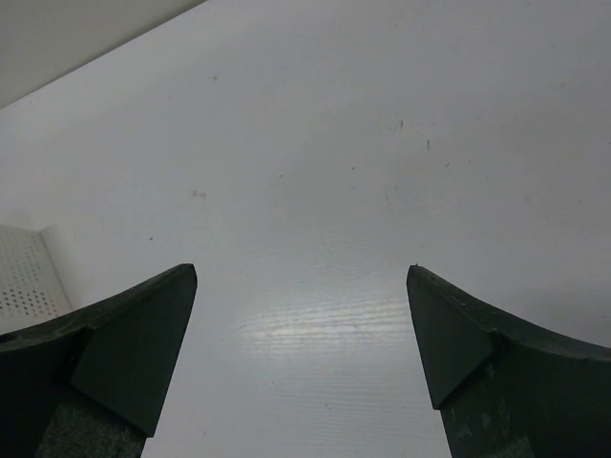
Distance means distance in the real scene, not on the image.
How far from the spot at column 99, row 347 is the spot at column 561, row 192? approximately 13.5 inches
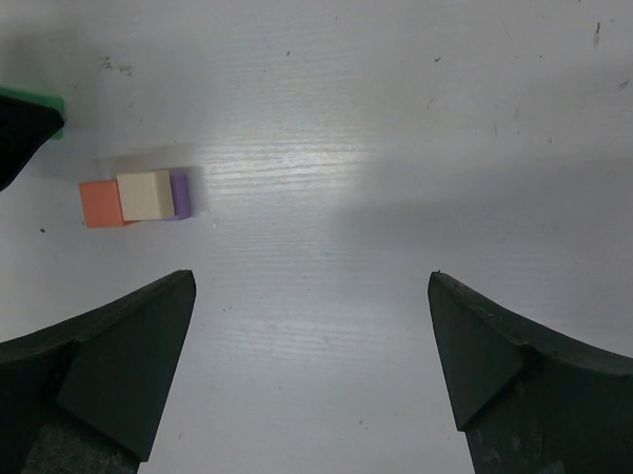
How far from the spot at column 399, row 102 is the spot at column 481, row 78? approximately 1.8 inches
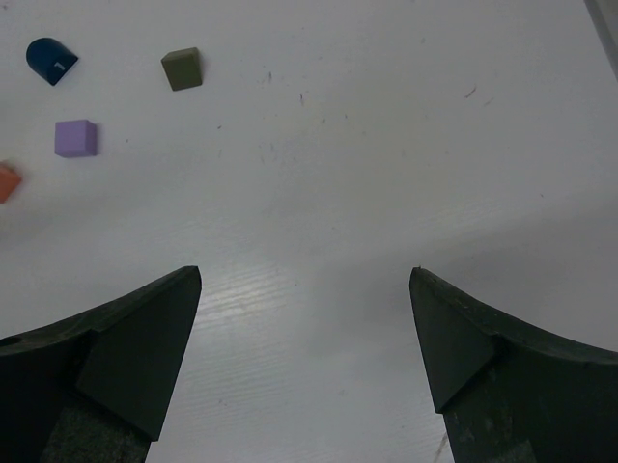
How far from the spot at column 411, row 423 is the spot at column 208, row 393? approximately 6.5 inches
